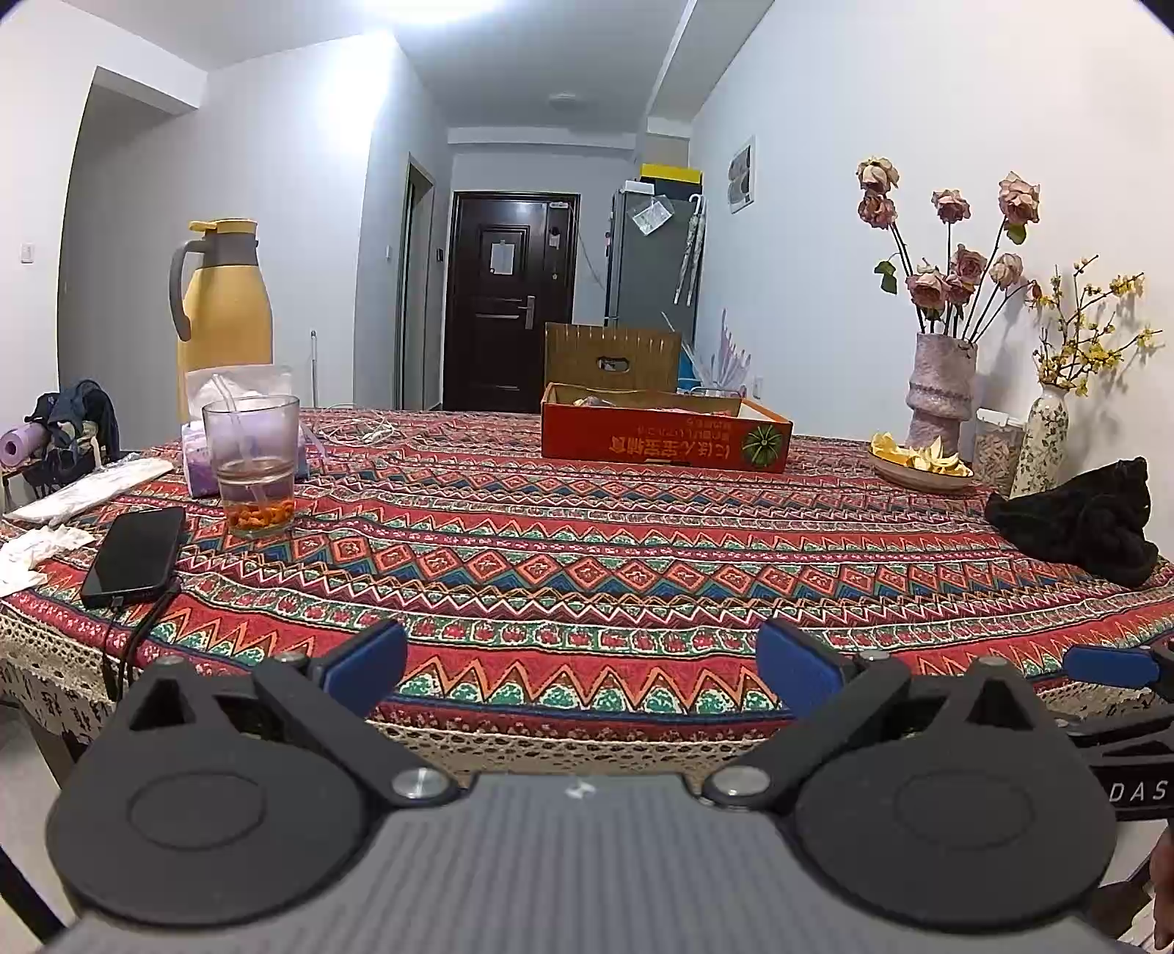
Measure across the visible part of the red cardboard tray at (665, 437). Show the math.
Real span ≈ 32.2 cm
Edges: (542, 420), (790, 439)
Span in pixels = sqrt((790 - 542)^2 + (439 - 420)^2) = 249 px
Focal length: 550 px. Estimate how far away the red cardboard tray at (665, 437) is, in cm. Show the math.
Depth = focal length * real span / span in pixels = 550 * 32.2 / 249 = 71.1 cm
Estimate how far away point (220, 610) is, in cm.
27.8
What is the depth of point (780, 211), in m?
1.89
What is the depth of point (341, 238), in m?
2.60
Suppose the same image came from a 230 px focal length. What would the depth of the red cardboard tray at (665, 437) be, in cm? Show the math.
Depth = focal length * real span / span in pixels = 230 * 32.2 / 249 = 29.7 cm
